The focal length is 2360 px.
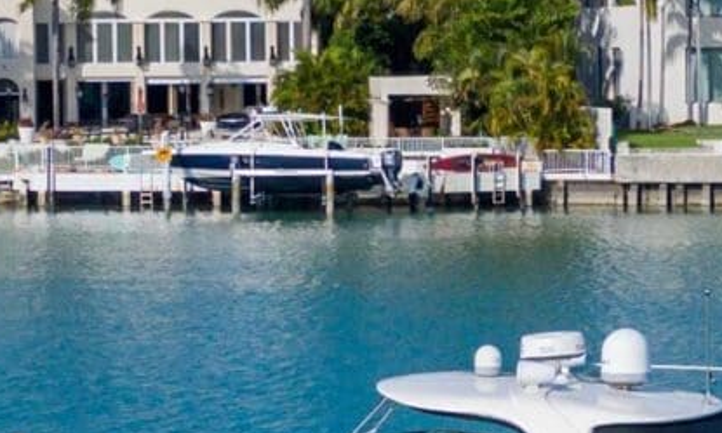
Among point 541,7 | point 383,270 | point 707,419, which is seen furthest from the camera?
point 541,7

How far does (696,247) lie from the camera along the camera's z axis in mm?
59627

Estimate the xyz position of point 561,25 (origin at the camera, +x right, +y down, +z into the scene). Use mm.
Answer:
(6663, -6367, 78937)

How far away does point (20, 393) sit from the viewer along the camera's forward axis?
1417 inches

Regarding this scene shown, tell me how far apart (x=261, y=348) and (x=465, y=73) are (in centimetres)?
3684

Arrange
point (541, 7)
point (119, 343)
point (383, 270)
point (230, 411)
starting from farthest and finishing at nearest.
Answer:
point (541, 7)
point (383, 270)
point (119, 343)
point (230, 411)

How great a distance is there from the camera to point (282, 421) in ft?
107

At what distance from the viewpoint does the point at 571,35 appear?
78.2m

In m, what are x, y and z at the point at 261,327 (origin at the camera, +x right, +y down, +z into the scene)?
(-1.85, 2.08, 44.00)

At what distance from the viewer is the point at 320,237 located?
6471 centimetres

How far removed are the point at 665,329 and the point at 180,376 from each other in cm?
1009

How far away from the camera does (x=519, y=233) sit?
6389cm

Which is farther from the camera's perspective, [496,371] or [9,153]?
[9,153]

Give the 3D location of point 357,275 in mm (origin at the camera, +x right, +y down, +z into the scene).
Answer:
(-79, 1342, 53490)

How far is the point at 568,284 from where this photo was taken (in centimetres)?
5084

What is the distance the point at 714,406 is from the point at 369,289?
32.7 metres

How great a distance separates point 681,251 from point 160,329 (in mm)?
18611

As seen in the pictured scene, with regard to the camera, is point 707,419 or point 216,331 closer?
point 707,419

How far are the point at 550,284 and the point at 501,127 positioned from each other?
23.7 metres

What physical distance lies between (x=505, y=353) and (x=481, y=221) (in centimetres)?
2850

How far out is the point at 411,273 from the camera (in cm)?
5378

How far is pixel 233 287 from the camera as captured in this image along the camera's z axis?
51611mm

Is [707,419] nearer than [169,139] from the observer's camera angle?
Yes
